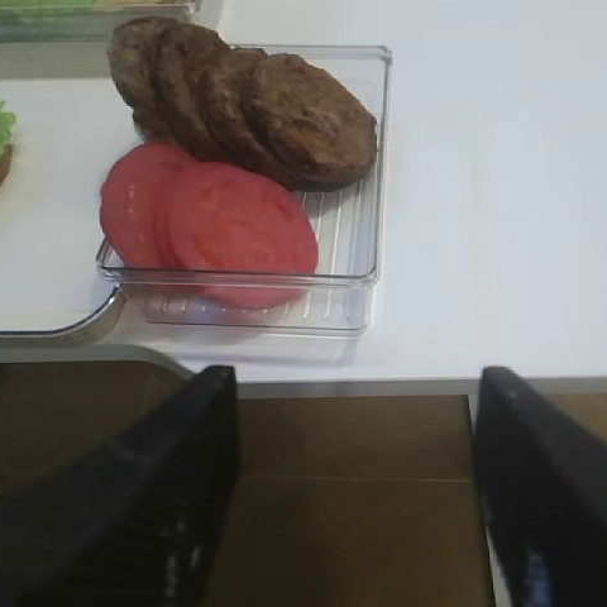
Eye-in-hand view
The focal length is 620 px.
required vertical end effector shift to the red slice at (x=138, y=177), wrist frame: 0.4 cm up.
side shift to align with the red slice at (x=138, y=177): 10.9 cm left.
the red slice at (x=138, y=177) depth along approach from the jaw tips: 20.3 cm.
